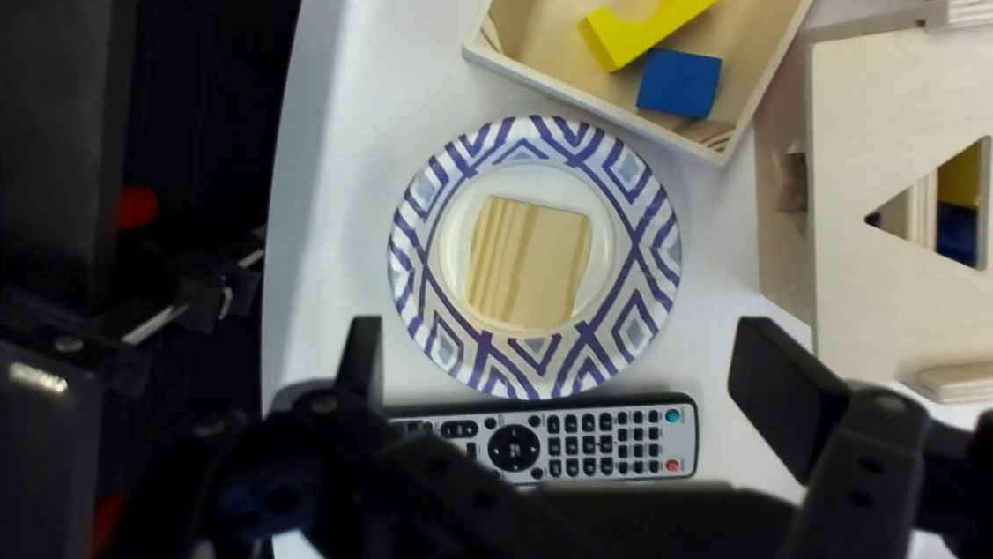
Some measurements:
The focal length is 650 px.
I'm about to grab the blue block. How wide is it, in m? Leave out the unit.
0.037

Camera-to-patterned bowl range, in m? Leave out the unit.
0.346

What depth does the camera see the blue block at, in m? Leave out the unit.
0.322

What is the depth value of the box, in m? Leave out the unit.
0.235

